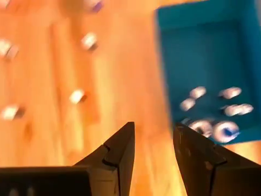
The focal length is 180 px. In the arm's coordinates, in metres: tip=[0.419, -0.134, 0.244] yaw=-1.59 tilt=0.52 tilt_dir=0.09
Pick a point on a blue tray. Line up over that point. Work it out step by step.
Blue tray: pixel (217, 109)
Going straight down, the gripper lands at: (151, 127)
Gap right in the image ≈ 0.133 m
Gap up in the image ≈ 0.035 m
Image right, in the arm's axes = (cos(yaw), sin(yaw)) = (cos(-1.59), sin(-1.59)) = (-0.019, -1.000)
Image up, in the arm's axes = (-sin(yaw), cos(yaw)) = (1.000, -0.019)
Move = gap right × image right + gap up × image up = 0.133 × (-0.019, -1.000) + 0.035 × (1.000, -0.019) = (0.032, -0.134) m
New position = tip + move = (0.419, -0.134) + (0.032, -0.134) = (0.451, -0.268) m
Length of the move = √(0.032² + (-0.134)²) = 0.138 m
Lined up already (within 0.02 m)? 0.138 ≥ 0.02, so no
